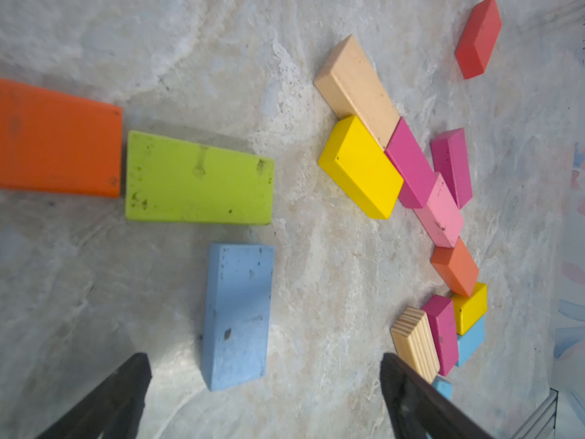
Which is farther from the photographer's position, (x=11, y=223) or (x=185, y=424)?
(x=185, y=424)

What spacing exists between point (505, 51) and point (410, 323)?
0.992ft

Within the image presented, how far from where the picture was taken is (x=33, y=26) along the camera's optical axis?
7.2 cm

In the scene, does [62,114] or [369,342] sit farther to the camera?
[369,342]

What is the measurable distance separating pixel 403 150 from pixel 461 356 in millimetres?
197

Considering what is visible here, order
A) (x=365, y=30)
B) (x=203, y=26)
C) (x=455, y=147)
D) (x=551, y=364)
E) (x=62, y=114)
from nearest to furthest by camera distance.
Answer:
(x=62, y=114) < (x=203, y=26) < (x=365, y=30) < (x=455, y=147) < (x=551, y=364)

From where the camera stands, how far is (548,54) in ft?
1.278

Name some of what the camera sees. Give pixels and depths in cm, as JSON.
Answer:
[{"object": "orange block", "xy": [14, 129], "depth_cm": 6.1}, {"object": "lime-green block", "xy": [199, 179], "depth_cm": 9.2}, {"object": "pale blue block", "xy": [239, 315], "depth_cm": 10.6}]

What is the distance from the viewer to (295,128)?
0.446ft

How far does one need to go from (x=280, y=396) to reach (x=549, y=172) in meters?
0.523

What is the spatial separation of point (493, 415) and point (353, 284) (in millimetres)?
340

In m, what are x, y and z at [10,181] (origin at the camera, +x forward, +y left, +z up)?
(0.061, 0.080, 0.010)

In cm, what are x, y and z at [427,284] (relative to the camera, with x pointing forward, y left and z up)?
(22.8, -11.5, -5.4)

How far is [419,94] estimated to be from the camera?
0.676ft

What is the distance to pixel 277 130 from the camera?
12.9cm

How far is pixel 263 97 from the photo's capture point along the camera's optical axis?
0.123 meters

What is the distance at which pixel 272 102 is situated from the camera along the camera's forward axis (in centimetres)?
12.6

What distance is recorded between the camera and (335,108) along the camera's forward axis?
14.9 centimetres
